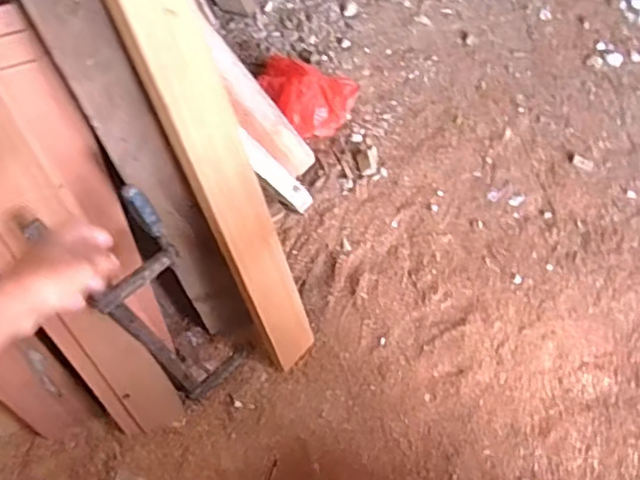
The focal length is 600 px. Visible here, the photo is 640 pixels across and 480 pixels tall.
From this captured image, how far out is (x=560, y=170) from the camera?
166.8 centimetres

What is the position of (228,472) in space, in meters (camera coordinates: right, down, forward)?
(-0.202, 0.511, 1.313)

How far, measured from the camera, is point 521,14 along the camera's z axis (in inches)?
76.42

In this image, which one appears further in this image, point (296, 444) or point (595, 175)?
point (595, 175)

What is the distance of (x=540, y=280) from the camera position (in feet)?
4.959

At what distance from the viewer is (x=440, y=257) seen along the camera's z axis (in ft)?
5.017

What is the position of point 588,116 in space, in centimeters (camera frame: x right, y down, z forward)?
(79.2, -36.4, 176.5)

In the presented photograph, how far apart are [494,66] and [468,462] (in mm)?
1168

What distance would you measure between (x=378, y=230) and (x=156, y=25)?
2.909 ft

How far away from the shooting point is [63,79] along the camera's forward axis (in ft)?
2.854

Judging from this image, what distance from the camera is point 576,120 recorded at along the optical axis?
1.760 meters

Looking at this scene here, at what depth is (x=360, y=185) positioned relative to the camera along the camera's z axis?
5.266 ft

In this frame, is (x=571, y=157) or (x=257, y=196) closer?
(x=257, y=196)

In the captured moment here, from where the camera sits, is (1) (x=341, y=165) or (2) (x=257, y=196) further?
(1) (x=341, y=165)

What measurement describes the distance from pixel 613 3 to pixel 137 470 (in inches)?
77.59

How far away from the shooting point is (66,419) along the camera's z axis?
131.7 centimetres

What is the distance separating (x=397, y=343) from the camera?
56.16 inches

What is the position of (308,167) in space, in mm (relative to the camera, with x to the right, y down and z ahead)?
(-32, -195, 1594)

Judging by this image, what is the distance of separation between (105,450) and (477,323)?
2.949 ft

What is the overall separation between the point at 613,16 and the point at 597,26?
0.241ft

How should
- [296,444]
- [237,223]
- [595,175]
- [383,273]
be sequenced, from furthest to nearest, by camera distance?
[595,175], [383,273], [296,444], [237,223]

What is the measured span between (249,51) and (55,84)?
0.958 metres

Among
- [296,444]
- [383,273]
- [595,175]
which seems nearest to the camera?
[296,444]
